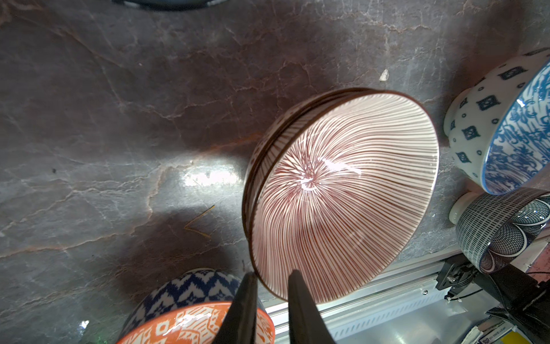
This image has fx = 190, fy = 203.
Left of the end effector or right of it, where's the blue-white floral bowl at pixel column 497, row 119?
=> Right
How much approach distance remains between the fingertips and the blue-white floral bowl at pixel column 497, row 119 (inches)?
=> 3.0 inches
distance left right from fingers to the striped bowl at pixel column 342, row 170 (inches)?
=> 2.0 inches right
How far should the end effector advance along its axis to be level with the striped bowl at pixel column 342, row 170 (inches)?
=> 2.4 inches
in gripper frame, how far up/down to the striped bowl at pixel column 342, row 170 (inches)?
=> 1.0 inches up
